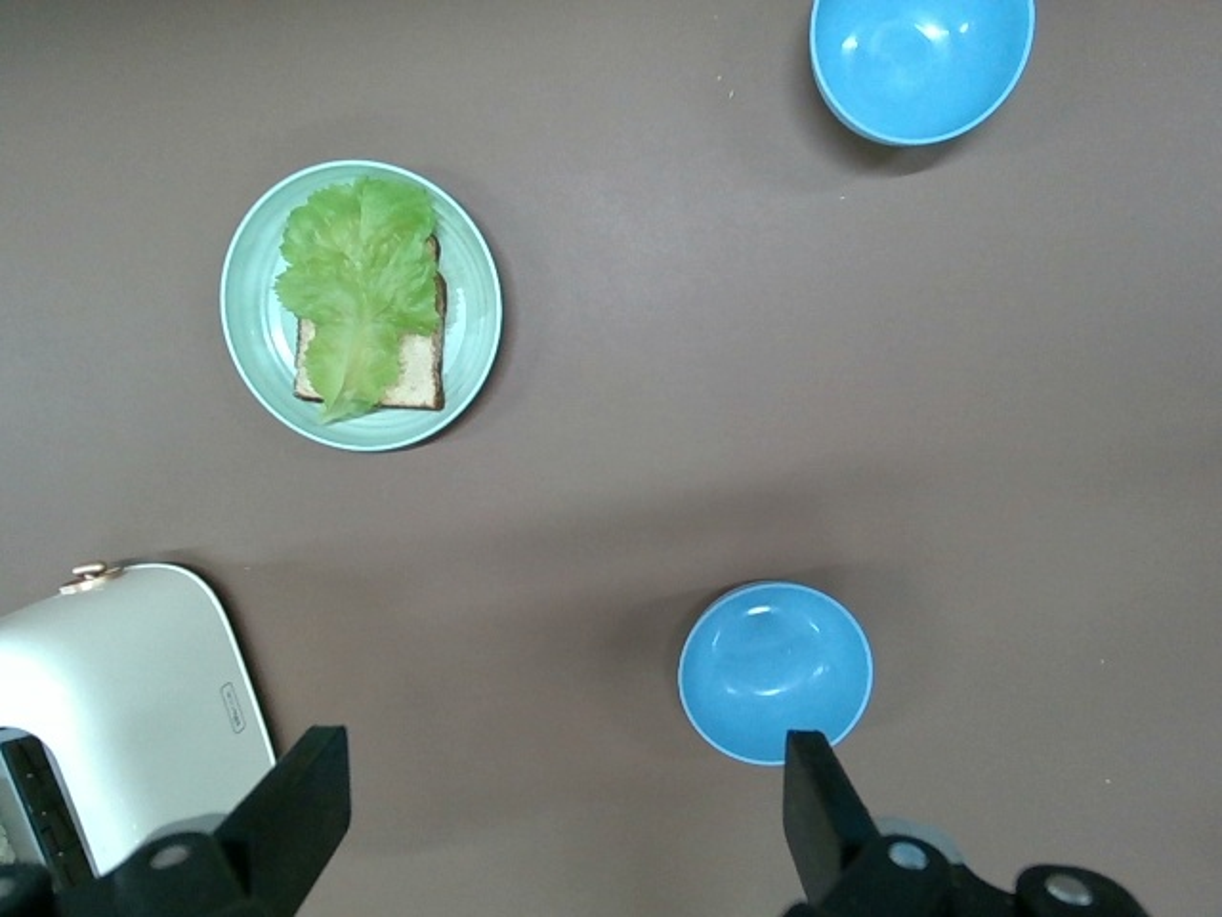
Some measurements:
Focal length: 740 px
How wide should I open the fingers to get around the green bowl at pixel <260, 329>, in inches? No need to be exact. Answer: 8
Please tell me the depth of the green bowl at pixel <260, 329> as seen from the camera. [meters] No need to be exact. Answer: 0.52
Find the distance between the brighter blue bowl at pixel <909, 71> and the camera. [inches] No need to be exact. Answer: 20
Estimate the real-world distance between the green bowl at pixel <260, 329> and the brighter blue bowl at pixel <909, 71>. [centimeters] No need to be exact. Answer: 48
